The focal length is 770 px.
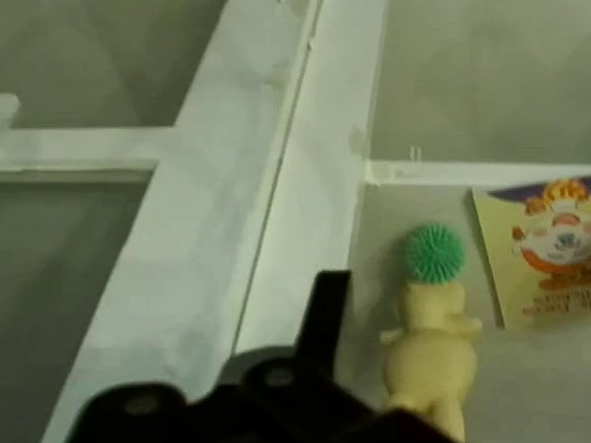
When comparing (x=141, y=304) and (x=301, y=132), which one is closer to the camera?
(x=141, y=304)

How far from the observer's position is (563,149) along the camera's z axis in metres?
0.78

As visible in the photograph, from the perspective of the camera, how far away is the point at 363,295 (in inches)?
21.40

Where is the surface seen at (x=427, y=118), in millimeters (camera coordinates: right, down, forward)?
(136, -106, 778)

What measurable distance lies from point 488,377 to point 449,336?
0.15 meters

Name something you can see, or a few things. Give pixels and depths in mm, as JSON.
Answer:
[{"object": "picture card", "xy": [550, 272], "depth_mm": 495}, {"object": "green spiky ball", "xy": [434, 252], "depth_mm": 464}]

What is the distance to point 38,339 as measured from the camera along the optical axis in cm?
38.5

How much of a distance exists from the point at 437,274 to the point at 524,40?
0.33 m

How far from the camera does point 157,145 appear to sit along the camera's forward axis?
43.5cm

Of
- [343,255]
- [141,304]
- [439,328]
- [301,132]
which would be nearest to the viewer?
[141,304]

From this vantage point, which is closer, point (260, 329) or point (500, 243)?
point (260, 329)

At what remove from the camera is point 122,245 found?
41.6 centimetres

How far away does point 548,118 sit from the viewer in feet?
2.46

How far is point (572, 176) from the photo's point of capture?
429 mm

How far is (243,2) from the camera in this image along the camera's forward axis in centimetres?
52.3

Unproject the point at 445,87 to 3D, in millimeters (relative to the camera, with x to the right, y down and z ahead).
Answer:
(148, -133, 747)

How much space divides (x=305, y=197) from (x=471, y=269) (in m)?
0.15

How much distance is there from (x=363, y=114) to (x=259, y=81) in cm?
6.5
